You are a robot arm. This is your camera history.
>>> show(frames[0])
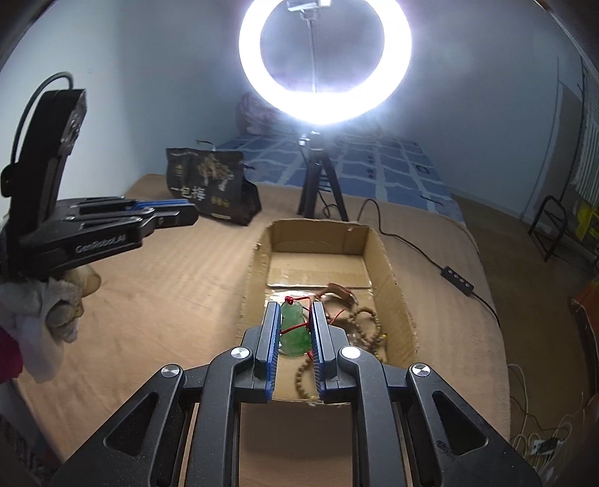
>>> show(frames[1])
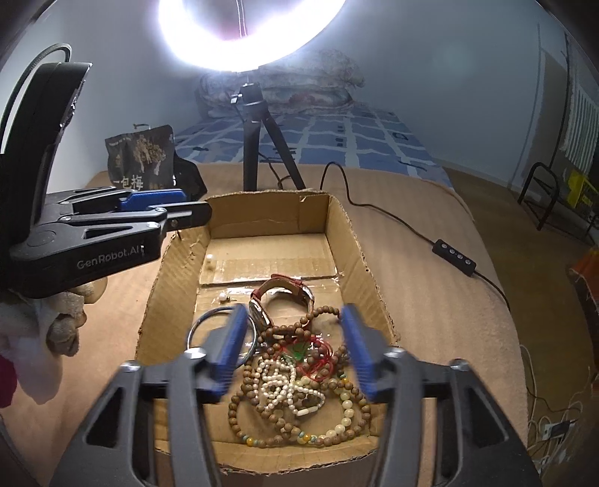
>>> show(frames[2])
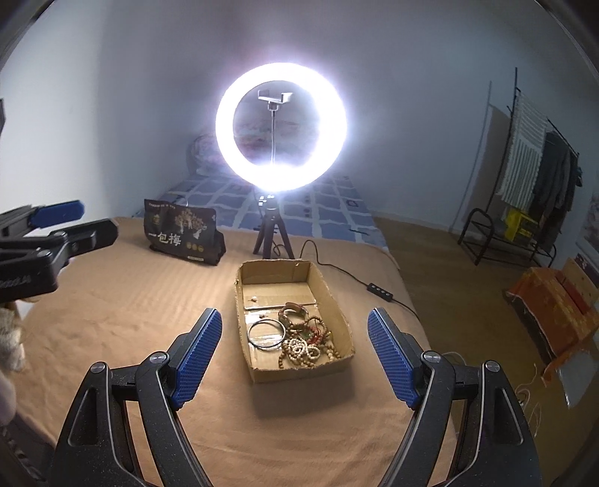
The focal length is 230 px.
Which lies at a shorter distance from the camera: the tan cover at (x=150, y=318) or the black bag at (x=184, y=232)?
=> tan cover
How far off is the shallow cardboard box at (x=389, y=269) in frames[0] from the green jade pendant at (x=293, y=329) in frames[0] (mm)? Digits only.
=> 211
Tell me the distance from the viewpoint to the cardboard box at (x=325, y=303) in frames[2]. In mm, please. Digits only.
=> 452
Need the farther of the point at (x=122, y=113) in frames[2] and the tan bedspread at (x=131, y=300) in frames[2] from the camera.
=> point at (x=122, y=113) in frames[2]
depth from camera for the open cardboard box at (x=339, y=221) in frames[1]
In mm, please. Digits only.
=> 249
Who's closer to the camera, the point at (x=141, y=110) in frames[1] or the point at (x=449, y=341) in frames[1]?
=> point at (x=449, y=341) in frames[1]
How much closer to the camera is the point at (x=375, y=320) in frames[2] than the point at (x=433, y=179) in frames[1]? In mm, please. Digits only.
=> 355
